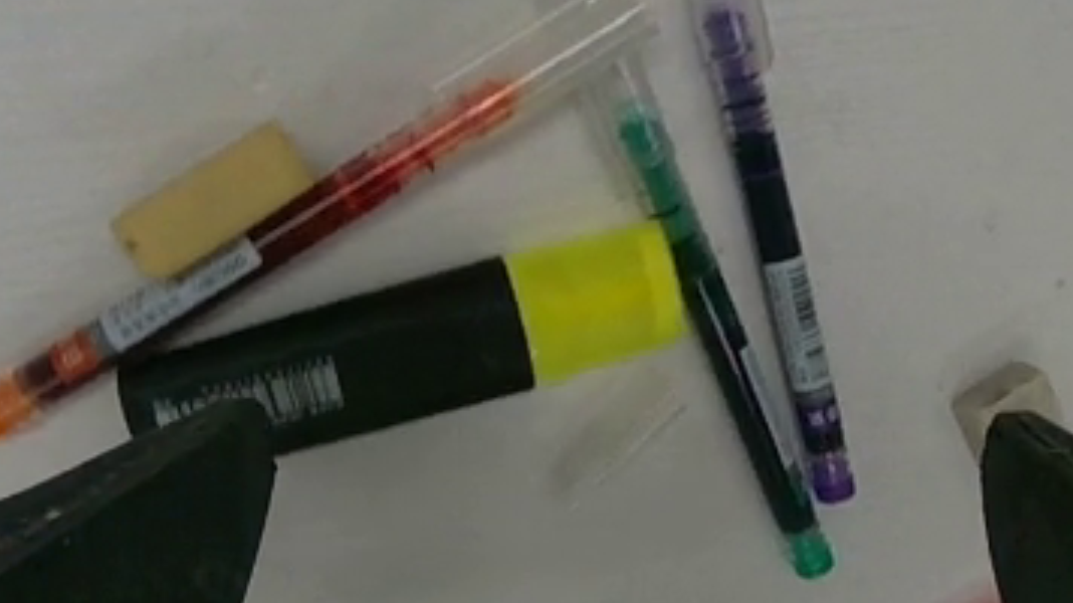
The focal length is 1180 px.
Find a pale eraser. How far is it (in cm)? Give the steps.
Pixel: (248, 179)
Edges: (131, 255), (296, 150)
Apparent size = √((296 − 131)² + (255 − 150)²) = 196 px
Actual size ≈ 3.2 cm
Depth = focal length × actual size ÷ apparent size = 1180 × 3.2 ÷ 196 = 19.3 cm
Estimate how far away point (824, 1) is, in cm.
24.7
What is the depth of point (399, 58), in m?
0.22
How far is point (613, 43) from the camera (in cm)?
23.4
